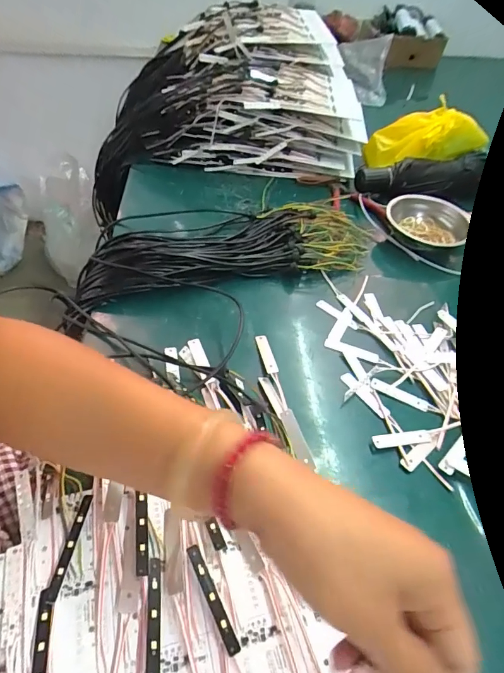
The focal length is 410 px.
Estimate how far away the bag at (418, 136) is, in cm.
74.0
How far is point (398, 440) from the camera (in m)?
0.390
